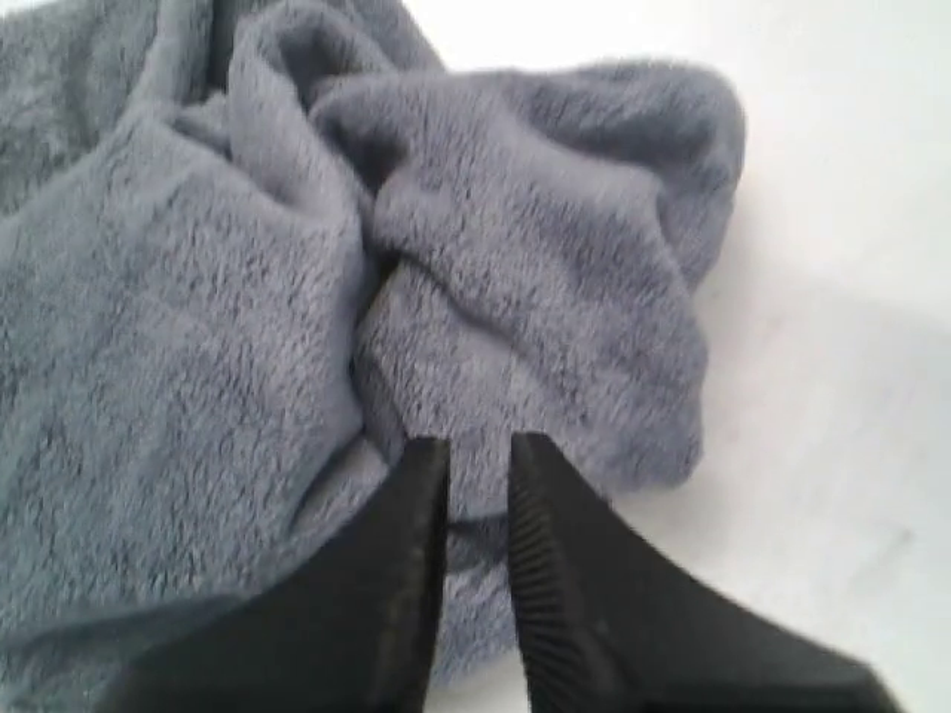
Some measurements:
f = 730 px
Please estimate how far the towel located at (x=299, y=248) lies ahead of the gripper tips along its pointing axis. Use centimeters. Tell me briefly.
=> Around 8.4 cm to go.
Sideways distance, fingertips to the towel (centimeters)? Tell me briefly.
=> 4.7 cm to the left, roughly.
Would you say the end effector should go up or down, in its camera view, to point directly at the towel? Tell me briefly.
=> Up.
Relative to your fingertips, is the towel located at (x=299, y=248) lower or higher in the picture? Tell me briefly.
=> The towel located at (x=299, y=248) is higher in the picture.
